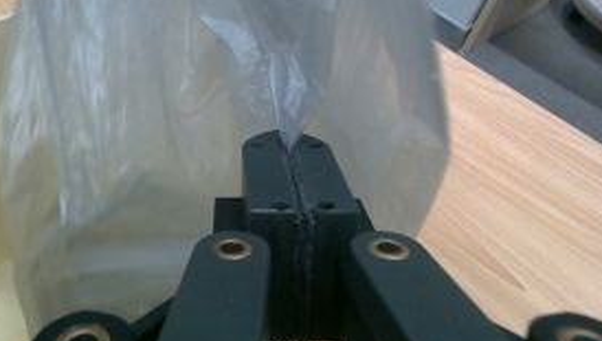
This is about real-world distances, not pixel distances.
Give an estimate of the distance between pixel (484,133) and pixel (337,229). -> 36.3 cm or so.
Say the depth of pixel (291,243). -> It's 8.2 cm away.
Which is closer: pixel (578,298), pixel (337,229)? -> Pixel (337,229) is in front.
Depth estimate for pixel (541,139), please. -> 42.2 cm, roughly.
